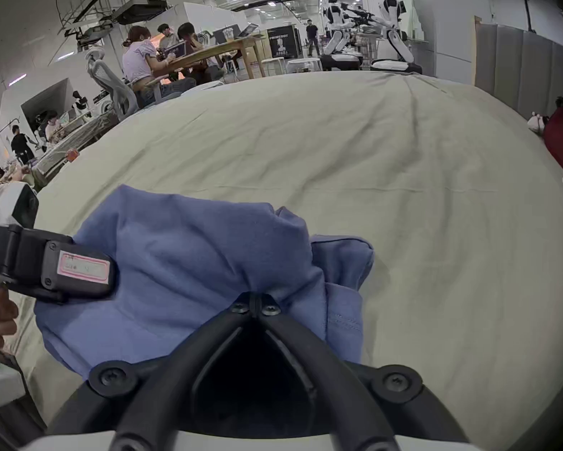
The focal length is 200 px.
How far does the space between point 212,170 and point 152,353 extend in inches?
8.51

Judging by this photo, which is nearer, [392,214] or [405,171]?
[392,214]

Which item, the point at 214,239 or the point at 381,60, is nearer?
the point at 214,239

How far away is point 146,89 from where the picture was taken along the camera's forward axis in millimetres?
1154

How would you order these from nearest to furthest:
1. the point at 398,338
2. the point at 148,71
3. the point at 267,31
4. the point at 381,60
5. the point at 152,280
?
the point at 398,338
the point at 152,280
the point at 148,71
the point at 381,60
the point at 267,31

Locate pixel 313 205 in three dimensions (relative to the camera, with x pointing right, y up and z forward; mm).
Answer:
(29, 17, 181)

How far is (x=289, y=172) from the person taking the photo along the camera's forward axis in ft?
0.714

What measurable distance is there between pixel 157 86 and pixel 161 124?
1204 mm

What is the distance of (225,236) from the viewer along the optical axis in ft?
0.370

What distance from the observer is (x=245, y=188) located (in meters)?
0.211

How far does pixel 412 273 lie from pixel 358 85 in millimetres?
550

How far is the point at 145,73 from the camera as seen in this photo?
1.093m

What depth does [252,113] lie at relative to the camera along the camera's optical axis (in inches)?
14.89

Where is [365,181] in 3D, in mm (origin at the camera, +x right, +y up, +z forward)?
(86, 43, 194)

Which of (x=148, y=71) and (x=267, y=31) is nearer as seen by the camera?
(x=148, y=71)

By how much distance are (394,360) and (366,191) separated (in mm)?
144

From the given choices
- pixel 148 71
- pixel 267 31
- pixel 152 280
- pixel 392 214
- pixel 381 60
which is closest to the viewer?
pixel 152 280

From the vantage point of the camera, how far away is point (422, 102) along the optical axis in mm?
345

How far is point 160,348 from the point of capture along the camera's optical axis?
0.098m

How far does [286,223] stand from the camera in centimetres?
10.7

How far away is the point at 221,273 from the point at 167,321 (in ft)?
0.171

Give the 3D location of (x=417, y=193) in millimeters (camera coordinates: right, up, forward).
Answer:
(136, 28, 174)

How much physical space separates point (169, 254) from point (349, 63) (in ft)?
12.185
